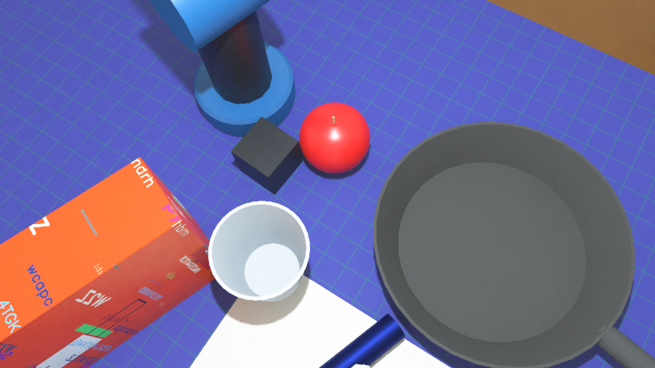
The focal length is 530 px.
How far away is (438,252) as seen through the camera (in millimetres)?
534

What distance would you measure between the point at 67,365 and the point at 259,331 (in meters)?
0.172

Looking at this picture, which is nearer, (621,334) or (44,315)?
(44,315)

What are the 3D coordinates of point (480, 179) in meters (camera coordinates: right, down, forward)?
(0.162, -0.004, 0.561)

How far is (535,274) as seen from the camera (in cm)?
52.2

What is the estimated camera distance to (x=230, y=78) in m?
0.526

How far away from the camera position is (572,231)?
1.762 ft

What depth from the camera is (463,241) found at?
537mm

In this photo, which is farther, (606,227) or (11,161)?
(11,161)

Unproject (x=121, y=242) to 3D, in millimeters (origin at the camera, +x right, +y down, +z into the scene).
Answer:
(-150, 42, 386)

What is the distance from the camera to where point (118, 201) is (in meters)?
0.398

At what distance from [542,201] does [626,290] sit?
118 millimetres

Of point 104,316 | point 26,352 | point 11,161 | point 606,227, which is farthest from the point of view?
point 11,161

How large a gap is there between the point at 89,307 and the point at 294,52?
369 millimetres

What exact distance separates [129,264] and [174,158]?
217 millimetres

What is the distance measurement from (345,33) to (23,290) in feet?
1.445

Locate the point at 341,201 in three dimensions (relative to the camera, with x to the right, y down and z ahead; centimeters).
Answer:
(1.5, 1.8, 56.3)

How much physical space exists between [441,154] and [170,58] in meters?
0.343

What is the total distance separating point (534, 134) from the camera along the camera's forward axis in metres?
0.536

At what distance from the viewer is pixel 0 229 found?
56.6 centimetres

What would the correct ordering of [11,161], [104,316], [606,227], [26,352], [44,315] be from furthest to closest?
[11,161] > [606,227] > [104,316] > [26,352] > [44,315]

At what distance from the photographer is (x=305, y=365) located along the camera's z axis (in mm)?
502
